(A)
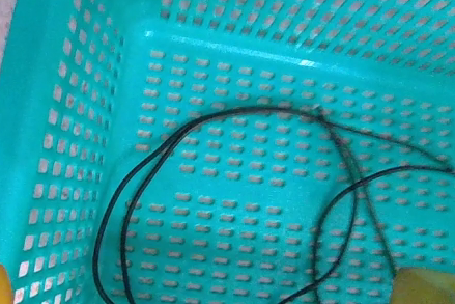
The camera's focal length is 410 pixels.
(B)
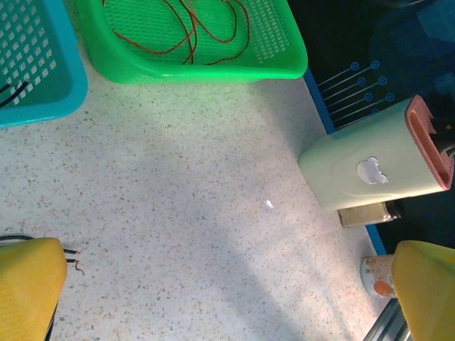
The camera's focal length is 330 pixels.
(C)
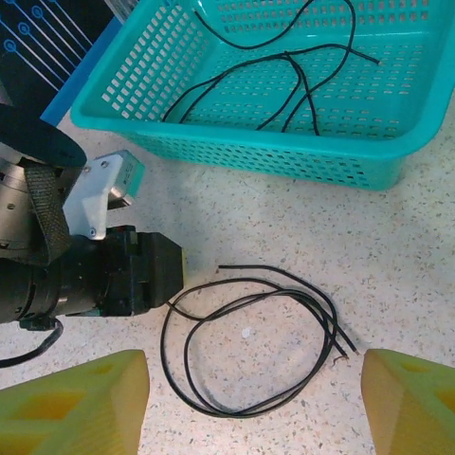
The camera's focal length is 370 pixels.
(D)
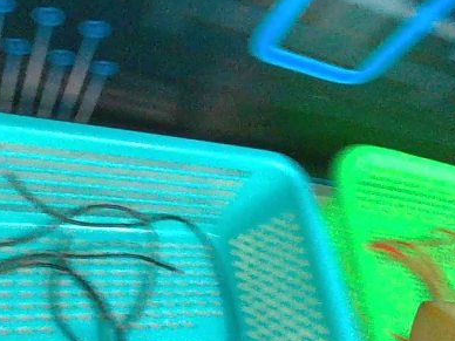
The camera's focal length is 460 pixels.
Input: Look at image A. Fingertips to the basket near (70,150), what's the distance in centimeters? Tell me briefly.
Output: 12.4 cm from the fingertips.
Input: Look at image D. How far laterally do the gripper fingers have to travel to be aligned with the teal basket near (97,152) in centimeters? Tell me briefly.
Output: Just about 6.6 cm left.
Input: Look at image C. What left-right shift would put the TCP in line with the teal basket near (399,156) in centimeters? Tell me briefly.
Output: Close to 8.7 cm right.
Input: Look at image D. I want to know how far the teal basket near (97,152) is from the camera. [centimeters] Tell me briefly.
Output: The depth is 34.2 cm.
